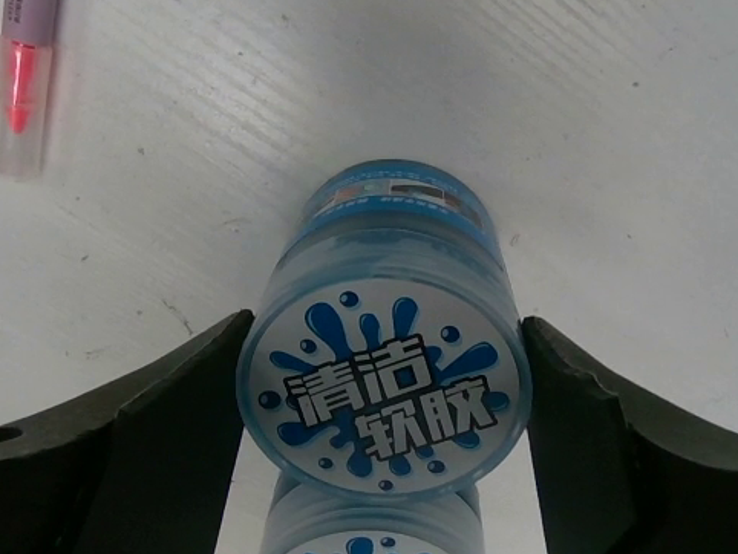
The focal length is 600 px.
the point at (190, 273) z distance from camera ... 0.198 meters.
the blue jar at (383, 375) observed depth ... 0.126 meters.
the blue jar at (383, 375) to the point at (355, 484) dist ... 0.031 meters.
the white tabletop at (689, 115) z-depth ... 0.162 meters.
